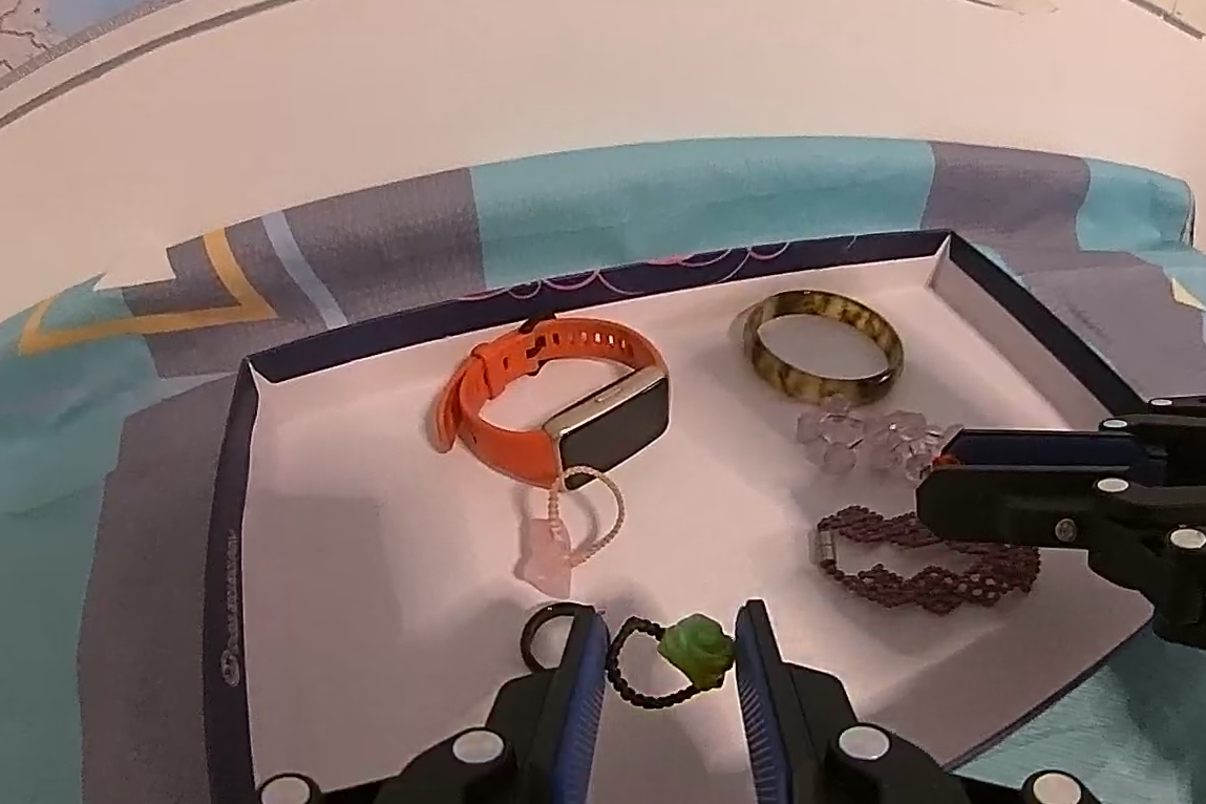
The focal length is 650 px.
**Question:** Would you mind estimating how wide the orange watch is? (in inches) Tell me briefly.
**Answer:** Looks like 2.8 in.

